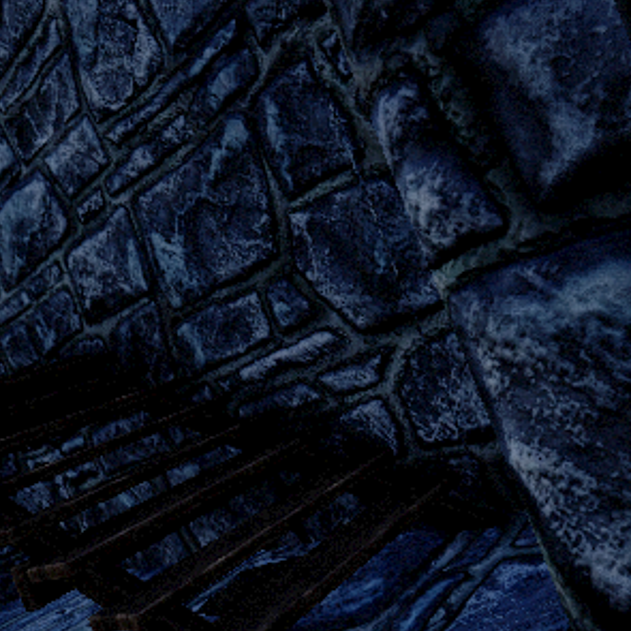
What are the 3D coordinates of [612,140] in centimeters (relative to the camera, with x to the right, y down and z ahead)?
(51, -30, 123)

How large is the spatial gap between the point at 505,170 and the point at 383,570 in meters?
2.31

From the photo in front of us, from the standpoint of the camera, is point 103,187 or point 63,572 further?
point 103,187

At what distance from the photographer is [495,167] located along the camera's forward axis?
136 cm

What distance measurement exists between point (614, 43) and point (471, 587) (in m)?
2.04

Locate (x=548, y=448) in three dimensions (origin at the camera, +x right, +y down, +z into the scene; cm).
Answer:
(48, 28, 140)

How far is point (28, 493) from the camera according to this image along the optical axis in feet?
20.0

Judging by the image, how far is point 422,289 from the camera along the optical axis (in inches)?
131

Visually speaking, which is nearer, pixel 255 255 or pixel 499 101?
pixel 499 101

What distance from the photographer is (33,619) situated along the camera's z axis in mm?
4910

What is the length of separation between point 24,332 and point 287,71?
3342 mm

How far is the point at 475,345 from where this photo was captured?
1477mm

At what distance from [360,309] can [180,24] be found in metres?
1.89

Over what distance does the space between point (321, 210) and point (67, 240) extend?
2.30m

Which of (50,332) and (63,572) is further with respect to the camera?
(50,332)

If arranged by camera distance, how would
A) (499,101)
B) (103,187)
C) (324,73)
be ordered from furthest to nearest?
(103,187) → (324,73) → (499,101)

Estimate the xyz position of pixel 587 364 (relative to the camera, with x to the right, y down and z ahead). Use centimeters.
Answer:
(52, 10, 132)

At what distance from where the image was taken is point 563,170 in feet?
4.22

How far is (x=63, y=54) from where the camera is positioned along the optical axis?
4.59 m

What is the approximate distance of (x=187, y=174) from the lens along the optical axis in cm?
412

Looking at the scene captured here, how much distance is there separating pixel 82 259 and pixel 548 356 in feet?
13.7

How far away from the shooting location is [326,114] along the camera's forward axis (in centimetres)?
347

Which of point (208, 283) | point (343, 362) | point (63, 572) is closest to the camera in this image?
point (63, 572)
